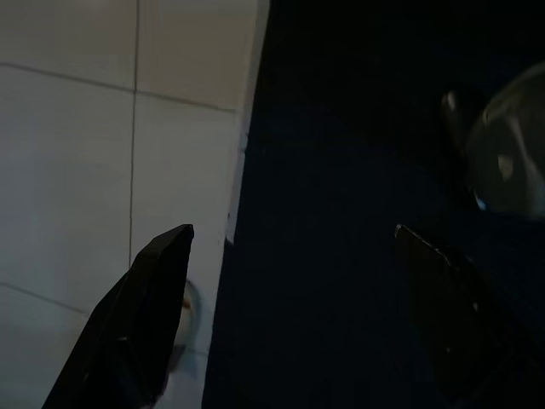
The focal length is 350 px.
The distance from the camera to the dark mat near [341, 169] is 57.3 cm.
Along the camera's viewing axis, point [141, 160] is 69.3 cm out.
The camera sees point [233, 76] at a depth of 59.0 cm.
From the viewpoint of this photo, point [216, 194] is 65.1 cm away.
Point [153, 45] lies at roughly 62.3 cm from the camera.
